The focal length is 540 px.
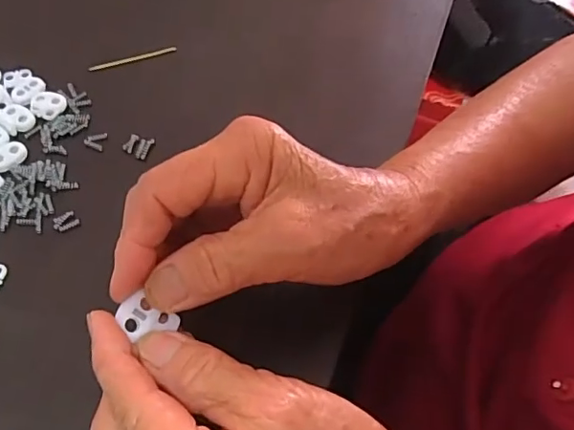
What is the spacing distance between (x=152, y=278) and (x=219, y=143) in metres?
0.058

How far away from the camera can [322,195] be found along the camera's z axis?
203 millimetres

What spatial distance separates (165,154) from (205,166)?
4.90 inches

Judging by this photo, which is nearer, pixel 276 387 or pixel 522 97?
pixel 276 387

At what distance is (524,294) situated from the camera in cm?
31.5

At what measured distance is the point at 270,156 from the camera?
0.200 metres

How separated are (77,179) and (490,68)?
583 millimetres

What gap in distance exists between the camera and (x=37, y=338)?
25.2 centimetres

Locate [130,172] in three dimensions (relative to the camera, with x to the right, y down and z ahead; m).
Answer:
(-0.092, -0.025, 0.305)

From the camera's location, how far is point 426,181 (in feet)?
0.774

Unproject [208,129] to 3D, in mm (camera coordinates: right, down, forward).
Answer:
(-49, -52, 326)

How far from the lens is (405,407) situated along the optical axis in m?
0.338

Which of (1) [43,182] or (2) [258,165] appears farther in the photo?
(1) [43,182]

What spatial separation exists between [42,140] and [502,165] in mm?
248

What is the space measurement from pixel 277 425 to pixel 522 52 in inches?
27.67

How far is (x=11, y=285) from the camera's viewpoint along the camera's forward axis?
0.262 metres

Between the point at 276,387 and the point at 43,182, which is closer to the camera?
the point at 276,387

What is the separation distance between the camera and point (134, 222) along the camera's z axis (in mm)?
196

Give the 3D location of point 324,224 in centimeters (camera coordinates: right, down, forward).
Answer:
(1.2, 0.3, 19.9)

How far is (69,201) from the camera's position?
289 millimetres

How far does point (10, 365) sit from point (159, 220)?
0.395 ft
